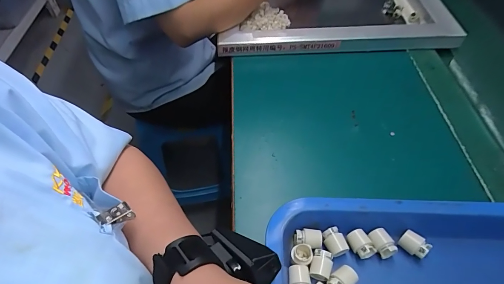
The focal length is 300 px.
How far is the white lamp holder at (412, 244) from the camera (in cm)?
31.5
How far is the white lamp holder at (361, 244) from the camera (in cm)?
31.7
